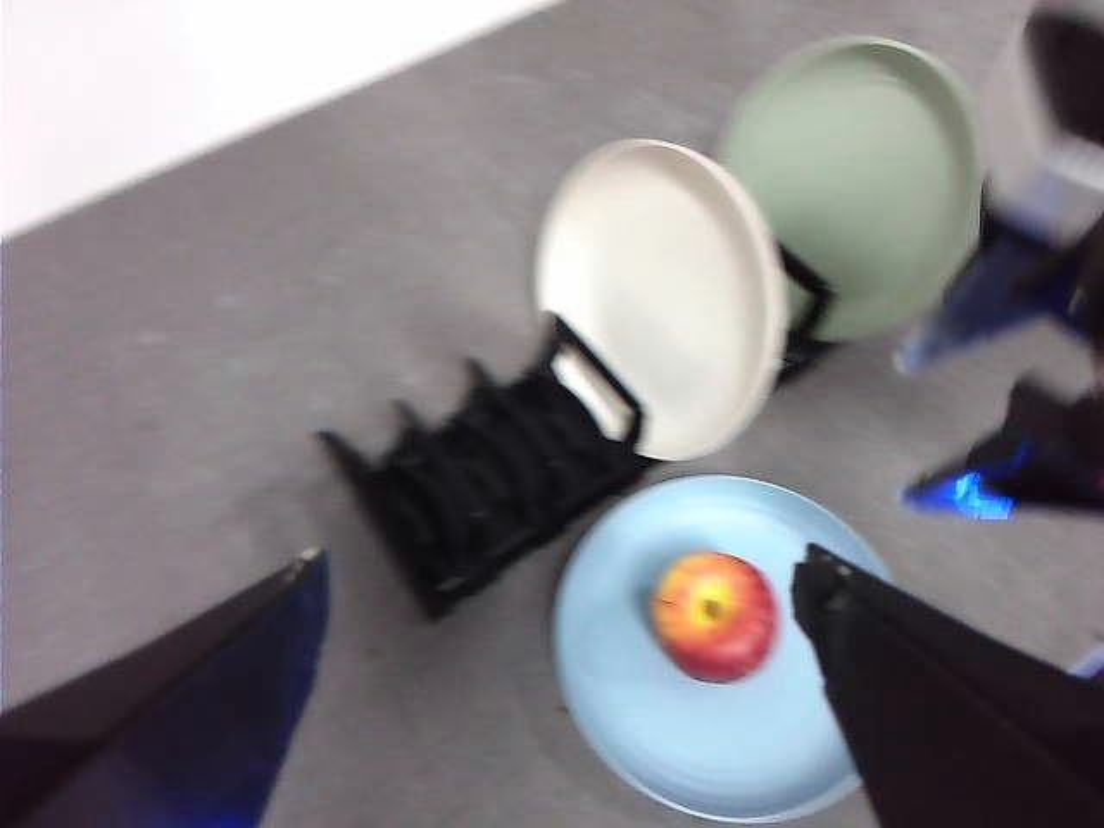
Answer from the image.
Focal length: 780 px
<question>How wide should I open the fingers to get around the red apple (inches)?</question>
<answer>2.6 inches</answer>
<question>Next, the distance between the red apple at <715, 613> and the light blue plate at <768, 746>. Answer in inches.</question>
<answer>3.3 inches</answer>
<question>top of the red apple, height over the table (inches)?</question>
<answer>2.3 inches</answer>
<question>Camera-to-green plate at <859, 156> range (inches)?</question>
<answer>21.1 inches</answer>
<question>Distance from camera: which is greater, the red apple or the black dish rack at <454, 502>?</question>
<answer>the black dish rack</answer>
